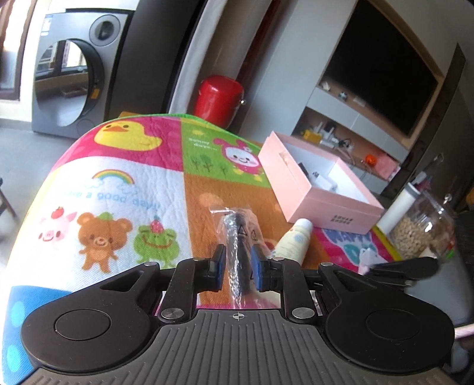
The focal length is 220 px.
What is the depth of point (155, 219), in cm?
22.5
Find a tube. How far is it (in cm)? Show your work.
Location: (295, 240)
Edges: (282, 236), (309, 245)
Span in the image = √((309 − 282)² + (245 − 236)²) = 28 px
True span ≈ 3.5 cm
Distance from the camera = focal length × true span / span in the image = 220 × 3.5 / 28 = 27.5 cm
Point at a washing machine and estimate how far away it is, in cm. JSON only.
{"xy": [74, 77], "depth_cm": 80.9}
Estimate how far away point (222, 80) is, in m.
1.162
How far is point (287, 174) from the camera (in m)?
0.345
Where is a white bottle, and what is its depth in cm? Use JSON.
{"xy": [400, 207], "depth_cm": 63.0}
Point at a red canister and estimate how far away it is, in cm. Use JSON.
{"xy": [219, 101], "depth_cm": 112.7}
